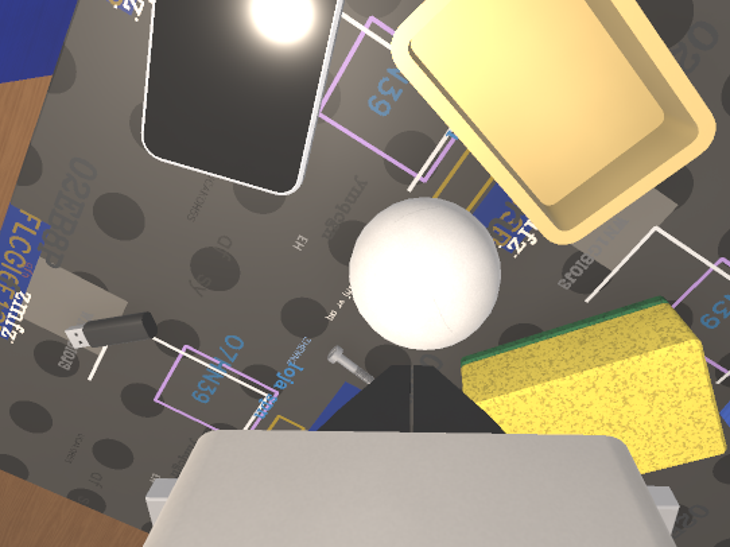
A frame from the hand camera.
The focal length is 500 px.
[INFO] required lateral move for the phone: Left.
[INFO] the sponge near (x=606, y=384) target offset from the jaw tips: Right: 9.1cm / down: 5.0cm / forward: 5.6cm.
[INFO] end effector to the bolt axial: 9.4cm.
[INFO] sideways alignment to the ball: Right: 0.5cm.
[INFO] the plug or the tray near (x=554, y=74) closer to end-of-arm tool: The tray.
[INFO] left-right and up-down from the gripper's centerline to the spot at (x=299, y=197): Left: 5.6cm / up: 2.6cm.
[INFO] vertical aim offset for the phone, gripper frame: Up: 10.2cm.
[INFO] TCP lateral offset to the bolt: Left: 3.6cm.
